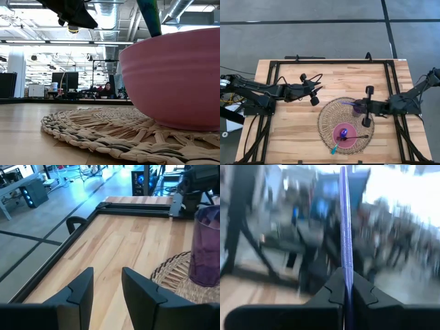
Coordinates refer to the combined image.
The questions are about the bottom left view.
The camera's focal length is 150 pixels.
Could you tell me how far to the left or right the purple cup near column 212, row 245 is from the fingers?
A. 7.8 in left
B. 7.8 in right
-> B
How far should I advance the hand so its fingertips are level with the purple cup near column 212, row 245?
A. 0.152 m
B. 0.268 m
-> A
